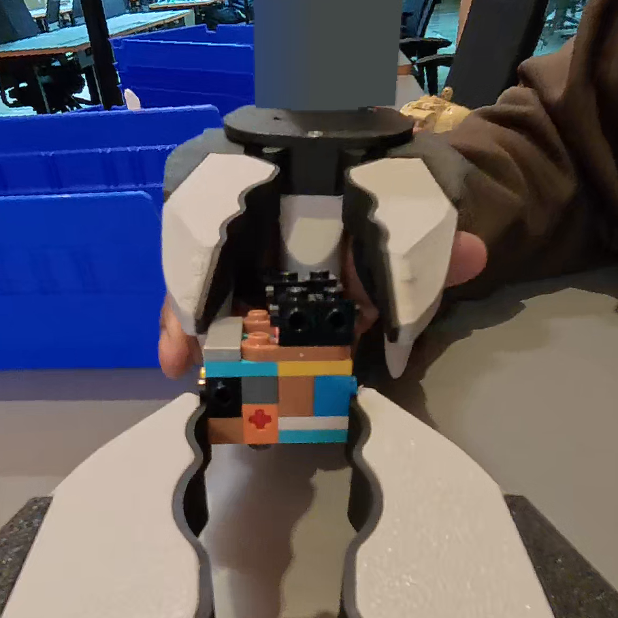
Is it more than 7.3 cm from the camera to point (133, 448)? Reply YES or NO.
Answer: YES
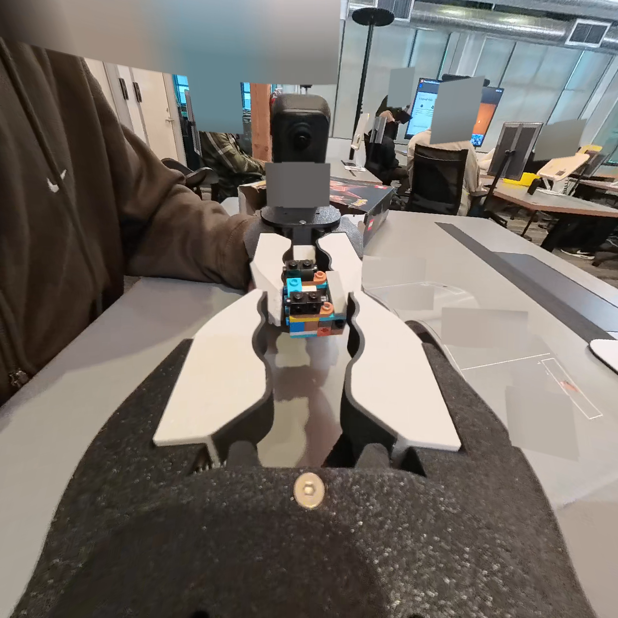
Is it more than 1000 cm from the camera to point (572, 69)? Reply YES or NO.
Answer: NO
